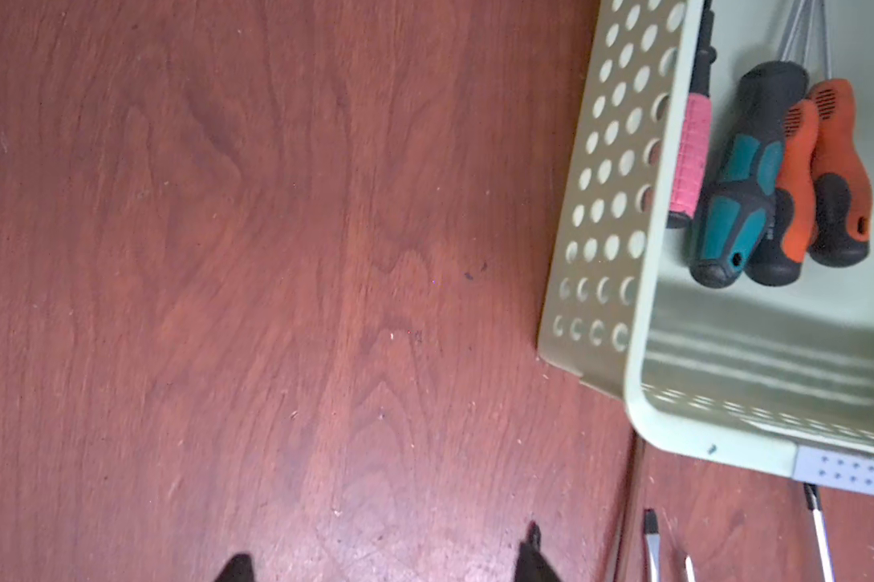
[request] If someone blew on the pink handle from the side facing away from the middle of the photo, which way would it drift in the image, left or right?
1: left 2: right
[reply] 1
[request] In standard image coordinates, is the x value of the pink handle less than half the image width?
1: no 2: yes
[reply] 1
